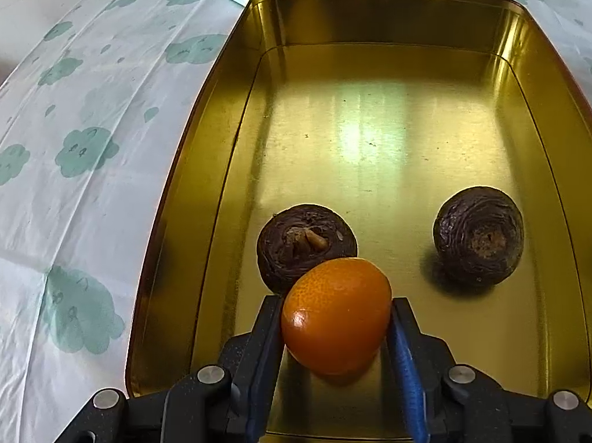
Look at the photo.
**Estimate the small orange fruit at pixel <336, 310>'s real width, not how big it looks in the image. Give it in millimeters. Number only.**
33

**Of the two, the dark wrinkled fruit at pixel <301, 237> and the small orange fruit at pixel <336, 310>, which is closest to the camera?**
small orange fruit

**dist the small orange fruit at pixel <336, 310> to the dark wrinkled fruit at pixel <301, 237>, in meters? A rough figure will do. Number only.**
0.04

